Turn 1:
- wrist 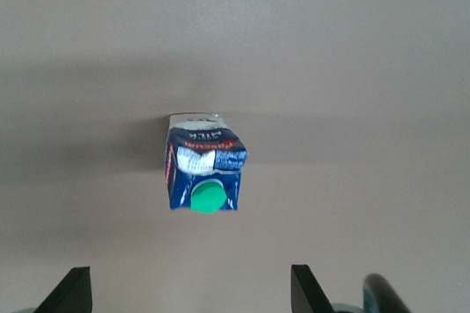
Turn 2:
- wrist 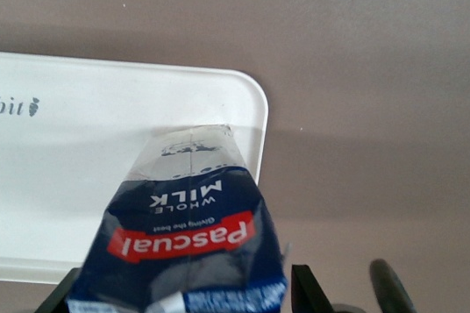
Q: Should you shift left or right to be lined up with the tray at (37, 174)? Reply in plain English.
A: The lateral correction needed for the tray at (37, 174) is to the left.
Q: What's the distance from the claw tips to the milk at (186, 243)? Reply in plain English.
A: The Euclidean distance from the gripper fingertips to the milk at (186, 243) is 5.2 cm.
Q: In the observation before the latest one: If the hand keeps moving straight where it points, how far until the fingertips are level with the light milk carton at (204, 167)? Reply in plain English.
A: For the fingertips to be even with the light milk carton at (204, 167), the arm must advance 14.7 cm.
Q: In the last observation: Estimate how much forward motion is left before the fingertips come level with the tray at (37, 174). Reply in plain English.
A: Depth-wise, along the approach, the tray at (37, 174) lies in front of the fingers by 13.3 cm.
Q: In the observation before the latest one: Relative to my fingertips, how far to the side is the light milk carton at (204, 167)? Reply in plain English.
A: Measured left/right from the fingertips, the light milk carton at (204, 167) sits 0.4 cm to the right.
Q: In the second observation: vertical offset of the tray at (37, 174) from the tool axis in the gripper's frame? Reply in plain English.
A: The TCP, moving up or down in the tool frame to center on the tray at (37, 174), needs to go 2.2 cm up.
